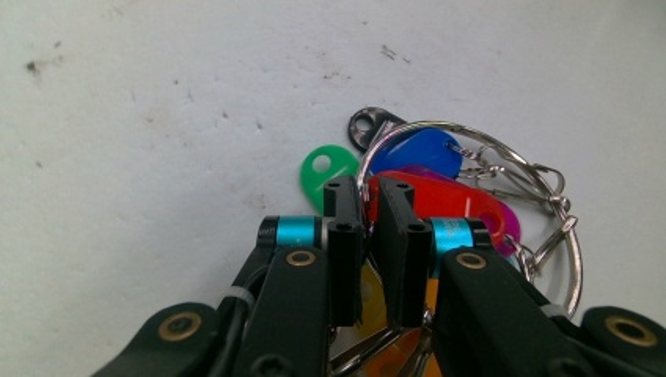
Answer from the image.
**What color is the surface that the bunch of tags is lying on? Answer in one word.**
White

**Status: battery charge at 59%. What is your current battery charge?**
My battery charge is 59%.

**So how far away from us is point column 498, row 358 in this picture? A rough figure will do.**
That's 0.05 metres.

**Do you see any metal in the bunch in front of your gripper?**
Yes, there is a metal ring with small metal clasps in the bunch.

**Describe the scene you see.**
A black two-jaw gripper with bright blue parts reaches in from the bottom of the view toward a bunch of colorful tags on a large silver ring. The tags include green, blue, red, purple and orange ones. They rest on a pale surface with a few dark marks and scuffs.

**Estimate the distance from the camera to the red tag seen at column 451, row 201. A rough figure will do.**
Somewhere near 0.10 metres.

